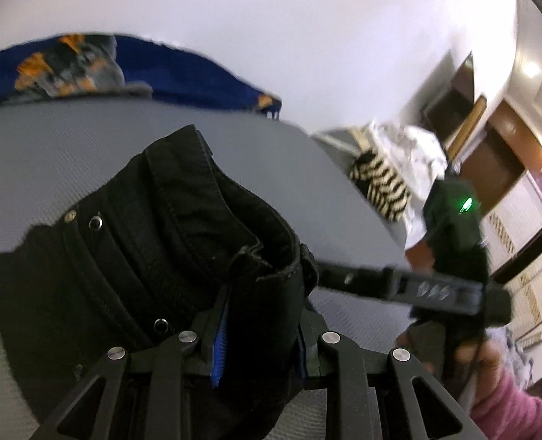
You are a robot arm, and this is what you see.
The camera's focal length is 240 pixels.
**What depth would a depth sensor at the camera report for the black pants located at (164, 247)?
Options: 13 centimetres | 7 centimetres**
13 centimetres

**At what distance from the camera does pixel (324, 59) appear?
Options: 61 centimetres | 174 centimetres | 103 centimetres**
61 centimetres

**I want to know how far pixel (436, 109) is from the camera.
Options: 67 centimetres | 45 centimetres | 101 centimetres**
101 centimetres

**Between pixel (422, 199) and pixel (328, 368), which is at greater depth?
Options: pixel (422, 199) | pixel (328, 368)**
pixel (422, 199)

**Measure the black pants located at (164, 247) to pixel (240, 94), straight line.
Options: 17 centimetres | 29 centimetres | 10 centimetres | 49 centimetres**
49 centimetres

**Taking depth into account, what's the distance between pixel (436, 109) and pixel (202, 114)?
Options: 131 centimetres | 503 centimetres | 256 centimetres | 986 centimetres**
131 centimetres

